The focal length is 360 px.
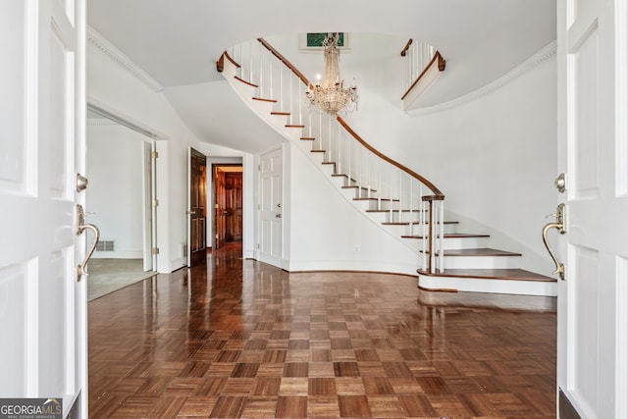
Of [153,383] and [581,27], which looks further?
[153,383]

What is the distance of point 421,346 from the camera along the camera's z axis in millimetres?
2398

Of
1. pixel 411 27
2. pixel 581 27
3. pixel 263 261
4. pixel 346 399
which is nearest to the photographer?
pixel 581 27

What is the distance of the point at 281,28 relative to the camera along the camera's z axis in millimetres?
3146

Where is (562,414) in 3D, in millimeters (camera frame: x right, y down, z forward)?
(860, 709, 1228)

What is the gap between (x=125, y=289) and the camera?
4125 millimetres

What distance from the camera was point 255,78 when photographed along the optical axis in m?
5.60

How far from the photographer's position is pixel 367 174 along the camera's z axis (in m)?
5.66

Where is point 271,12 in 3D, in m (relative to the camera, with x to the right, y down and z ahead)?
(-0.34, -1.59, 2.87)

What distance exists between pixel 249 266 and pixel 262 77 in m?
3.08

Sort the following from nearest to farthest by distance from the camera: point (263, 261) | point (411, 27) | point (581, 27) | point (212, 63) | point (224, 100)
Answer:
point (581, 27) < point (411, 27) < point (212, 63) < point (224, 100) < point (263, 261)

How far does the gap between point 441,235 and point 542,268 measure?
115 centimetres

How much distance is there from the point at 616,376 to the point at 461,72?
3.96 metres

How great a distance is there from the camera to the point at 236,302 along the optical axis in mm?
3527

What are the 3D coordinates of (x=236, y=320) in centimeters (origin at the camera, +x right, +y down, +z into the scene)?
(-64, 93, 296)

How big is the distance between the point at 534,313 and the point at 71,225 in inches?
139

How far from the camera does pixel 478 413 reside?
5.25ft

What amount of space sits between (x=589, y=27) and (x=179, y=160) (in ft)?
17.2

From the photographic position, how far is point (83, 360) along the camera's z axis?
1.14 m

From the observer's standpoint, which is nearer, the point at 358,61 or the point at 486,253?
the point at 486,253

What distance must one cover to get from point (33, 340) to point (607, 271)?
4.63 ft

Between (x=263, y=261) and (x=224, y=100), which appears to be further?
(x=263, y=261)

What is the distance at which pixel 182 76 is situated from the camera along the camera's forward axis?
4.21 metres
